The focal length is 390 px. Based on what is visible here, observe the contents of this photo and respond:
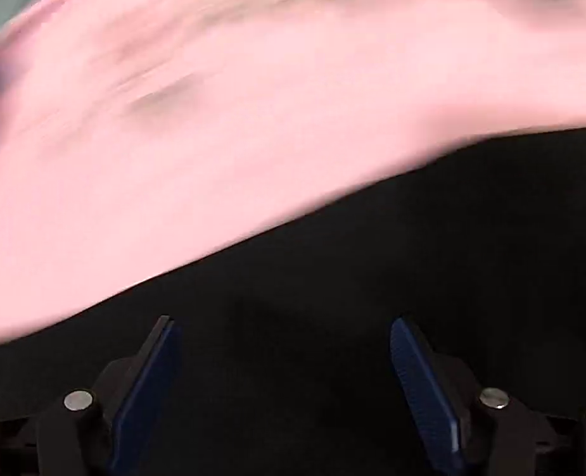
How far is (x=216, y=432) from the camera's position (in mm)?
134

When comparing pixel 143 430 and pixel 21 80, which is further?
pixel 21 80

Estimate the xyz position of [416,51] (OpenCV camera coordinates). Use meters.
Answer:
(0.059, -0.088, 0.164)

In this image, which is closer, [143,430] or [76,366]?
[143,430]

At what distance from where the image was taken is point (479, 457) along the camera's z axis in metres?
0.06

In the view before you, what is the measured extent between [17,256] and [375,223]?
0.28 m

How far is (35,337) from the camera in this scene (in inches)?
7.61

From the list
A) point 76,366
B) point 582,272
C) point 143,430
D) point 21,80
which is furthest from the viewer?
point 21,80

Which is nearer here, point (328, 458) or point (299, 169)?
point (328, 458)

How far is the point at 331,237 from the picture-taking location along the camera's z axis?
149 millimetres

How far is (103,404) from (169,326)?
0.04m

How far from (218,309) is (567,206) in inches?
5.62

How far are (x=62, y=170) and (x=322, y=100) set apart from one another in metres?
0.21

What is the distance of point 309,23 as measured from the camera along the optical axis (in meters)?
0.20

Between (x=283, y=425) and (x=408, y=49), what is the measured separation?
172 millimetres

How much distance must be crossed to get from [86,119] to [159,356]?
0.25 meters

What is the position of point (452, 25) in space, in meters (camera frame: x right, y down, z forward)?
(0.080, -0.105, 0.161)

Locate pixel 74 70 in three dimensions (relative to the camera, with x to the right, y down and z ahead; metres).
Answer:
(-0.207, -0.157, 0.302)

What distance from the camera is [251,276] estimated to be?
0.512 ft

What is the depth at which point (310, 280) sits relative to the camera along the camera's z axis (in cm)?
14.6

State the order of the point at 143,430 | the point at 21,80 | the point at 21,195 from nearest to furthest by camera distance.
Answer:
the point at 143,430 → the point at 21,195 → the point at 21,80

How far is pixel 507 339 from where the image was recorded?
0.365 ft

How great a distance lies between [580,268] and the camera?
10.8 centimetres
